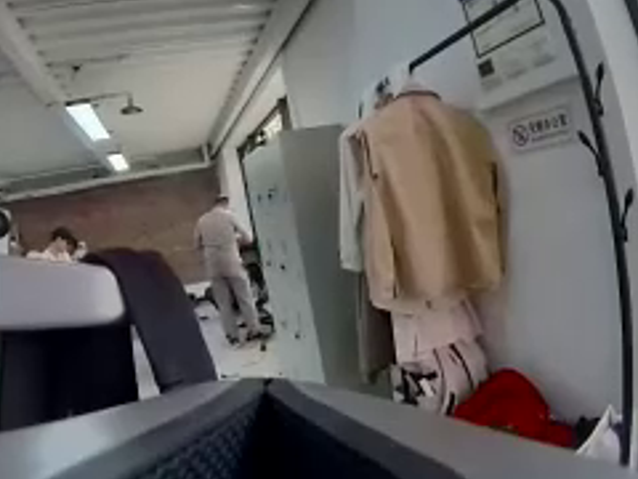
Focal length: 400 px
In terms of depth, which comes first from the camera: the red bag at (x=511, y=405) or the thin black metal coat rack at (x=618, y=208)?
the thin black metal coat rack
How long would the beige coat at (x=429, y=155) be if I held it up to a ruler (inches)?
28.4 in
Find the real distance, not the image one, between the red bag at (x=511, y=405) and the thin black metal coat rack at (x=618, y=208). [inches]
30.6 in
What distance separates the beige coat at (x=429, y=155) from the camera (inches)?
53.6 in
